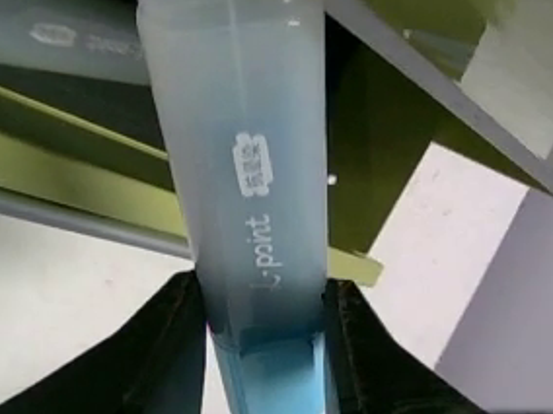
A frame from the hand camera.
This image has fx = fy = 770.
Prompt: Please determine how far apart the pale grey-blue stick at (x=37, y=34) and the spot at (x=294, y=403) are. Report lengths in inches.
Response: 4.6 inches

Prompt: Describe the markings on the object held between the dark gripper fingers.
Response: It has a small whitish emblem and pale lettering running along its length.

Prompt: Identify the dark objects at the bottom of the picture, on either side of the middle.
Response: They are the black fingers of the gripper.

Prompt: What's the depth of the pale grey-blue stick at (x=37, y=34) in this frame in inches?
Response: 7.9 inches

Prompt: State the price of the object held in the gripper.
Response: Can't tell from the photo.

